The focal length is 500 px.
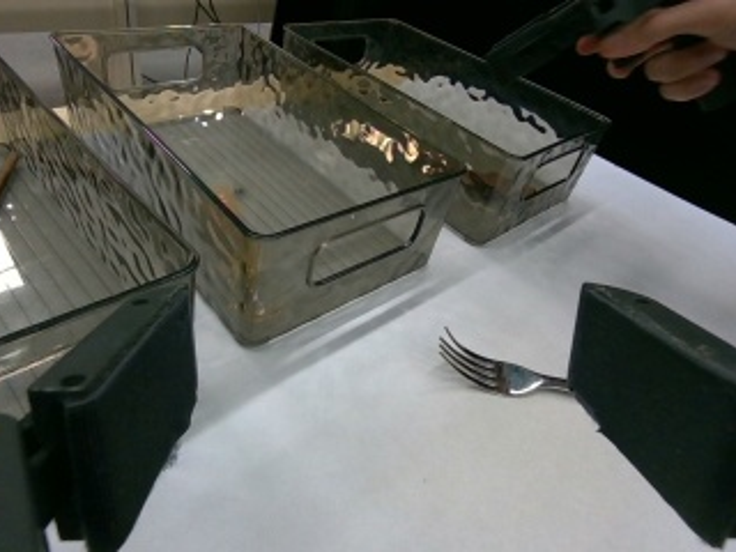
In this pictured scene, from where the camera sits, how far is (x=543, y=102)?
45.5cm

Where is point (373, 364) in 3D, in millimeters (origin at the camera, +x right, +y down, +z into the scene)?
(3, 48, 273)

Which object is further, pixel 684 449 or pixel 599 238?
pixel 599 238

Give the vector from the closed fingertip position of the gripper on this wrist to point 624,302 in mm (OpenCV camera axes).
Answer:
(38, -3, -29)

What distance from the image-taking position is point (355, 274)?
0.934ft

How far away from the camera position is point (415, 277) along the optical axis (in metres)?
0.337

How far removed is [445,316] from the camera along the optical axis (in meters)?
0.315

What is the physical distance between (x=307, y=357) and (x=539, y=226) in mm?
248

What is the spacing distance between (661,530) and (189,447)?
220mm

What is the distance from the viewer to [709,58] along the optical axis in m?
0.304

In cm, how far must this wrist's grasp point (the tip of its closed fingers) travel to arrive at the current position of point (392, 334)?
18.1

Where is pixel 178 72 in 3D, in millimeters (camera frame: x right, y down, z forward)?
(-159, -171, 410)

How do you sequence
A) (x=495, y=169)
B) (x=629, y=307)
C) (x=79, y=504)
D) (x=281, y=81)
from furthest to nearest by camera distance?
(x=281, y=81)
(x=495, y=169)
(x=629, y=307)
(x=79, y=504)

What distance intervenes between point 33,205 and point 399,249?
23.1 centimetres

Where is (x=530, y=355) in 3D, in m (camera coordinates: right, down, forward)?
(0.097, 0.048, 0.305)

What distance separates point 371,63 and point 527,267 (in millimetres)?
311

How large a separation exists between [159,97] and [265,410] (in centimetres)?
30.4

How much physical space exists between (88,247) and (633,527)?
1.052 feet

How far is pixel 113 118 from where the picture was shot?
0.291m

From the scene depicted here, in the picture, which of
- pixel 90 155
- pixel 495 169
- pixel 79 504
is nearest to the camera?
pixel 79 504

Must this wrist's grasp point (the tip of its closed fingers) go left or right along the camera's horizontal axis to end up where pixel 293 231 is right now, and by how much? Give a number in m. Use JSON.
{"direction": "left", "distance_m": 0.038}

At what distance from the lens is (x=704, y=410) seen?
68 mm

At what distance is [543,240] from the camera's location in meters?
0.407

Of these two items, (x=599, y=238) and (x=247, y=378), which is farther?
(x=599, y=238)

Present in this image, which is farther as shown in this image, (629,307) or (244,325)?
(244,325)

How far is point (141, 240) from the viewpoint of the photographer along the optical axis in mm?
227

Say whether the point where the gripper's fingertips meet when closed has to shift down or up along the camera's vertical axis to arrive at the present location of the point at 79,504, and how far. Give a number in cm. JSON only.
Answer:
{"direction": "down", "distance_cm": 2.2}
